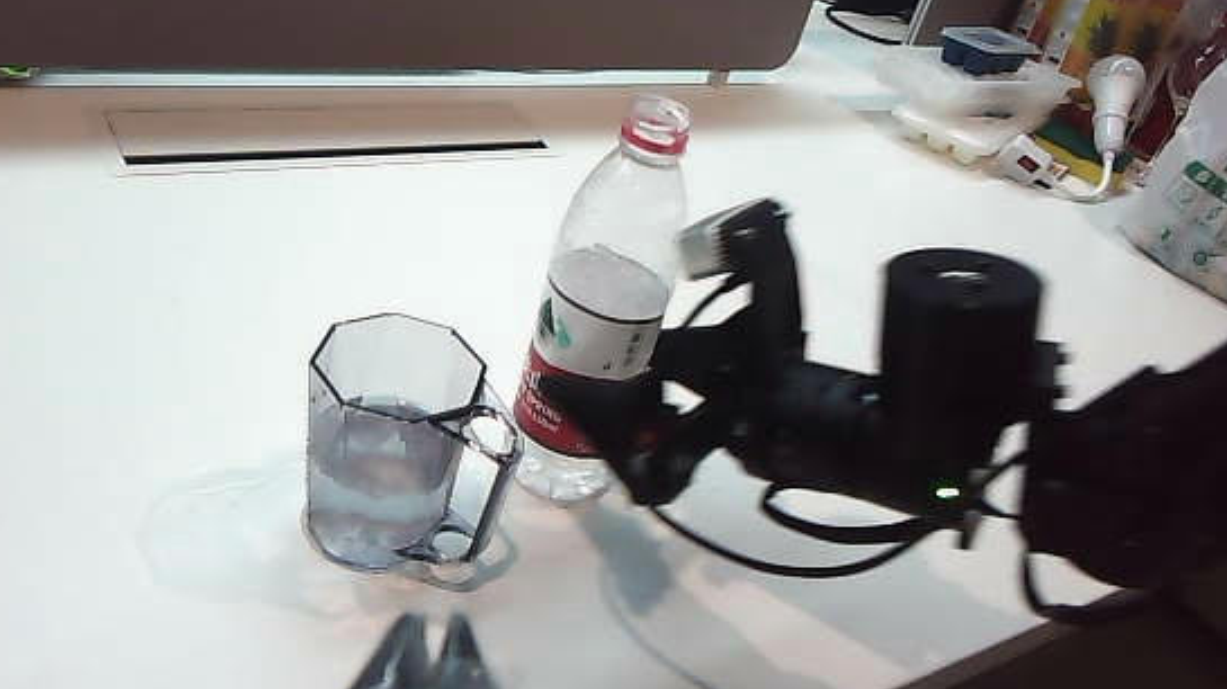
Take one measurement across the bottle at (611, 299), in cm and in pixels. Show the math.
Physical span ≈ 6.0 cm
Edge pixels: (546, 279), (662, 316)
Span in the image = √((662 - 546)² + (316 - 279)²) = 122 px
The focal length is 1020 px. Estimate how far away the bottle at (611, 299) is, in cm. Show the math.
Distance = focal length · physical span / span in the image = 1020 · 6.0 / 122 = 50.2 cm
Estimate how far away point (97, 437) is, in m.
0.541
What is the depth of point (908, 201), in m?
1.044
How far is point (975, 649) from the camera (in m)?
0.540
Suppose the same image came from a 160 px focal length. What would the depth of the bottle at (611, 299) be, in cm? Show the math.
Distance = focal length · physical span / span in the image = 160 · 6.0 / 122 = 7.9 cm
